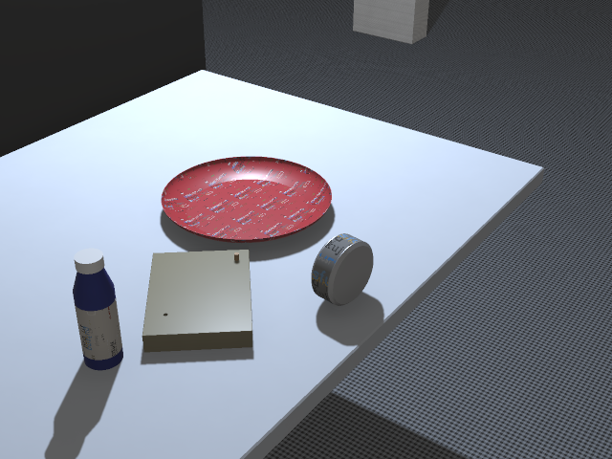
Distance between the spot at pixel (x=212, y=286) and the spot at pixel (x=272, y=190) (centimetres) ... 29.1 centimeters
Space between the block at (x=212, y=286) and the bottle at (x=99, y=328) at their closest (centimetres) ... 2.3 centimeters
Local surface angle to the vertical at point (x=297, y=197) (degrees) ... 88°
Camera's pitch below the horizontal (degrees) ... 31°
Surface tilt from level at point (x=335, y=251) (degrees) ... 28°
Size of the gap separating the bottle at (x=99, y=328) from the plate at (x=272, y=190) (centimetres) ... 22.0 centimeters
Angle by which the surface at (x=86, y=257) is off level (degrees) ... 0°
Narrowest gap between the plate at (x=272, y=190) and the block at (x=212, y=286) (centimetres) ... 2.3 centimeters
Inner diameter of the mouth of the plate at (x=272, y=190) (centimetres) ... 24.6 centimeters
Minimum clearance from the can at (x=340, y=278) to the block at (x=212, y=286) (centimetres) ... 7.5 centimeters
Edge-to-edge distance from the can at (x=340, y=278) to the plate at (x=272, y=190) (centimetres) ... 10.7 centimeters
